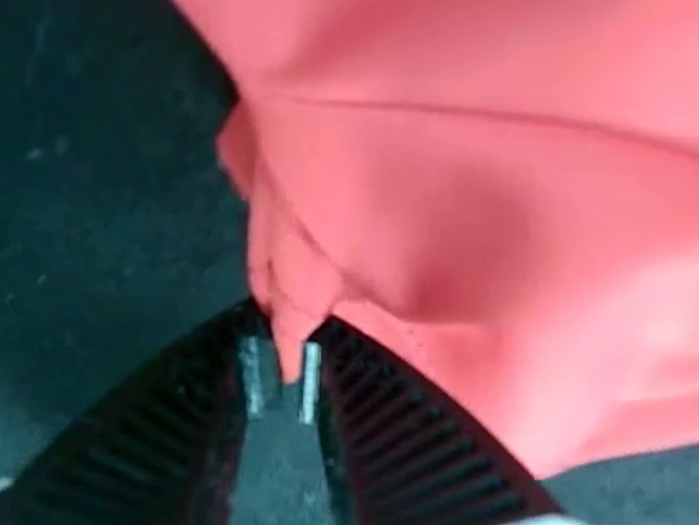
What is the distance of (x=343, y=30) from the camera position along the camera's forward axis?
111 millimetres

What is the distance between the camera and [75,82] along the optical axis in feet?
0.412

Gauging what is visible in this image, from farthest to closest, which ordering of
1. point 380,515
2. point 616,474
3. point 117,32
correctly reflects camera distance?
1. point 616,474
2. point 117,32
3. point 380,515

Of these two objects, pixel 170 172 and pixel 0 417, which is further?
pixel 0 417

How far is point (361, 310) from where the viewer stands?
139mm

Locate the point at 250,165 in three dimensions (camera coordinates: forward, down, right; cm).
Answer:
(12.9, -1.7, -1.7)

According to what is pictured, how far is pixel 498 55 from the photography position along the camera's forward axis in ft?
0.360

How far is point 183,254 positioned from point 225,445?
0.056m

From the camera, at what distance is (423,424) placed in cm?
10.2

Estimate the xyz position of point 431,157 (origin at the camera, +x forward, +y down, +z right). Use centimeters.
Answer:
(12.2, -1.7, 1.3)

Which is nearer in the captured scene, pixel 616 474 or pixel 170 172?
pixel 170 172

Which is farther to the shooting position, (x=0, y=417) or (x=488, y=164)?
(x=0, y=417)

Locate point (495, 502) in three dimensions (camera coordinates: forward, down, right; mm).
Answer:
(89, 28, 17)

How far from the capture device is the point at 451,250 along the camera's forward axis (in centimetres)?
13.0

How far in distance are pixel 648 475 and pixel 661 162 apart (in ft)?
0.304

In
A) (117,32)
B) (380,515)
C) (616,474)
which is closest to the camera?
(380,515)

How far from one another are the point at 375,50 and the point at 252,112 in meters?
0.023

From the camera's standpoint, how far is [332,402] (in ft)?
0.357

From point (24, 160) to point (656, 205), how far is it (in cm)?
11.2

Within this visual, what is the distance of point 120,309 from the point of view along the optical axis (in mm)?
165

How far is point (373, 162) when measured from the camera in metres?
0.123

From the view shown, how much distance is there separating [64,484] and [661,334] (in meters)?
0.099
